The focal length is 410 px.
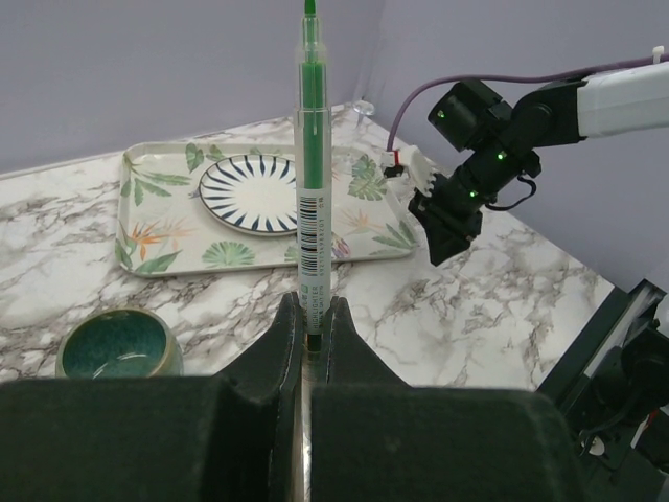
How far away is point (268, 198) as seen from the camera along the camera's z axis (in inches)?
26.03

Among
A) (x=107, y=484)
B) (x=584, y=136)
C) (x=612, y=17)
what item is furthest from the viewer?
(x=612, y=17)

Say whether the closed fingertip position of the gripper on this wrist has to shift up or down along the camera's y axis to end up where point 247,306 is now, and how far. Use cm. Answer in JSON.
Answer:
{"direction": "down", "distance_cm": 4.6}

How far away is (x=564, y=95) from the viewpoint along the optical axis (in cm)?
39.7

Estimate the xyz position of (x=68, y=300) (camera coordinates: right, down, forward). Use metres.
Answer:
(-0.317, 0.053, 0.477)

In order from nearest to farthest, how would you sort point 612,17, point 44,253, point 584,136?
point 584,136
point 44,253
point 612,17

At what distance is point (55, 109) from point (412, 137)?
0.70 meters

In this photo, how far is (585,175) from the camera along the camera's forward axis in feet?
2.40

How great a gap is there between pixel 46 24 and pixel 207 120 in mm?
288

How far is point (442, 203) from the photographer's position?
53.7 centimetres

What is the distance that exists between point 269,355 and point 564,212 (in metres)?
0.83

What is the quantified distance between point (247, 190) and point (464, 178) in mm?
341

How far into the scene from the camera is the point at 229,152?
745mm

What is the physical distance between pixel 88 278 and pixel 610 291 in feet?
2.66

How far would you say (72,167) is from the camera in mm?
642

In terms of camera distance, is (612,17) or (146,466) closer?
(146,466)

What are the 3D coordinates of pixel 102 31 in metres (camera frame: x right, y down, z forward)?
(-0.334, -0.319, 0.576)

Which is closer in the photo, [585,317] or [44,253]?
[44,253]

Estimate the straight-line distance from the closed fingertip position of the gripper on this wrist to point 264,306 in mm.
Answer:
394

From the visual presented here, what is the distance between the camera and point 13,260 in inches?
19.67

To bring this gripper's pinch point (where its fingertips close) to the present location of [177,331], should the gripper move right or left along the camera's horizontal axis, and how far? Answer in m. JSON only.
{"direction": "left", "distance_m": 0.182}

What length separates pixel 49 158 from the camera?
0.64 meters

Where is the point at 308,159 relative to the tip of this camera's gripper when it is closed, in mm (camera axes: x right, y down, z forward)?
(-1, -44, -42)

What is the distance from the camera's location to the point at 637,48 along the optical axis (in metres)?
0.62

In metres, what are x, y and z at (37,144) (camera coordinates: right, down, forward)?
(-0.456, -0.169, 0.614)

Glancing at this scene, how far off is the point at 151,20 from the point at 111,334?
48.0cm

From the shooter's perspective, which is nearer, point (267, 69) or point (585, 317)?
point (585, 317)
